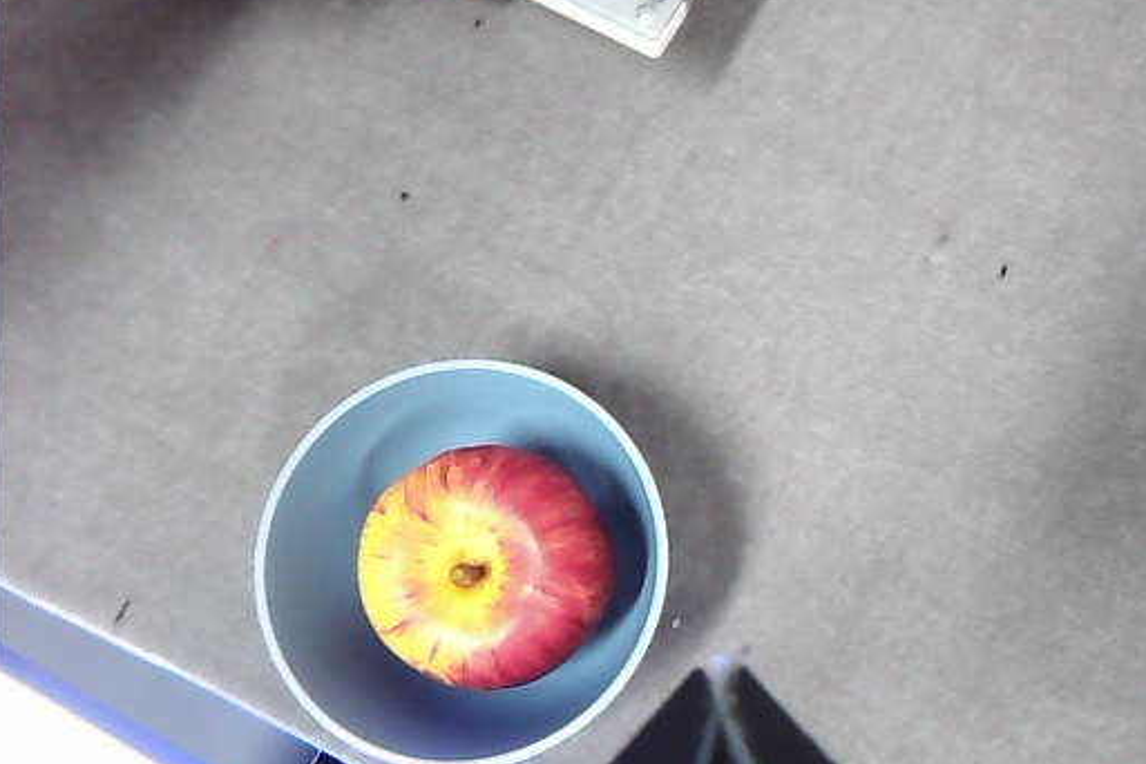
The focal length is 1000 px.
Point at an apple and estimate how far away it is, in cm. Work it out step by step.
Location: (485, 552)
Edges: (378, 635), (590, 502)
Apparent span = √((590 − 378)² + (635 − 502)²) = 250 px
Actual span ≈ 7.0 cm
Distance from the camera = focal length × actual span ÷ apparent span = 1000 × 7.0 ÷ 250 = 28.0 cm
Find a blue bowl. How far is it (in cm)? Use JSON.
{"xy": [425, 412], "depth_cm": 32.3}
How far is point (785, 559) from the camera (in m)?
0.348
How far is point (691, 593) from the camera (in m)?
0.347
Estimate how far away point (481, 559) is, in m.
0.287
